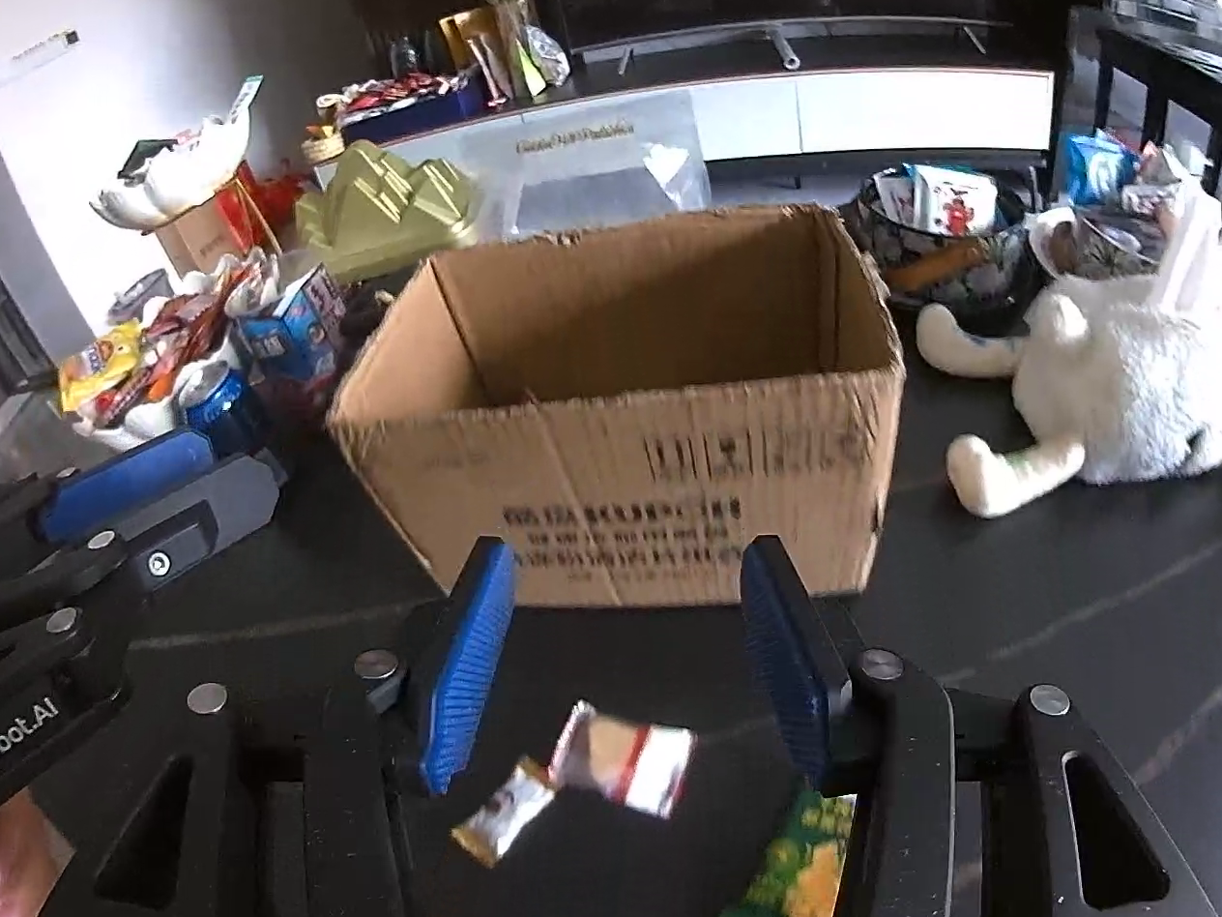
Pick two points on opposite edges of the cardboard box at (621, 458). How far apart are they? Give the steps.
True span: about 20.2 cm
Edge pixels: (600, 230), (636, 605)
Span in pixels = sqrt((636 - 600)^2 + (605 - 230)^2) = 377 px
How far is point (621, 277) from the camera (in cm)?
33.5
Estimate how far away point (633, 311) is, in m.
0.349
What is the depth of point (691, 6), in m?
1.321
